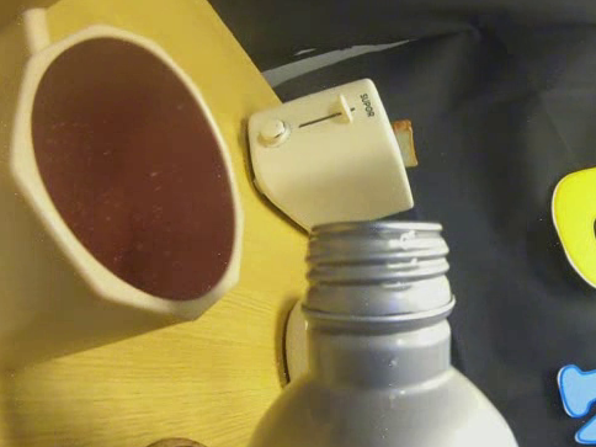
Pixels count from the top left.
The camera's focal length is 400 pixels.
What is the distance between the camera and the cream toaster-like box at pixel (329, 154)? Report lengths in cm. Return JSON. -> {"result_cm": 42.1}
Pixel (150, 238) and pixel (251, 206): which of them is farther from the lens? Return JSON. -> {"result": "pixel (251, 206)"}
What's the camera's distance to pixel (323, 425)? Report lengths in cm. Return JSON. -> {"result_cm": 6.8}
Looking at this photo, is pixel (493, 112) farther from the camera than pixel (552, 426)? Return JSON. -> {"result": true}
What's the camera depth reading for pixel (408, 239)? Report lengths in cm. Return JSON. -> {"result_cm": 7.5}
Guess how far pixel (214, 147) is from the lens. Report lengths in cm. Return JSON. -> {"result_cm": 12.1}
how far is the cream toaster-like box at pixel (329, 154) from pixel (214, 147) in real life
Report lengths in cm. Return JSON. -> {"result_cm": 31.1}
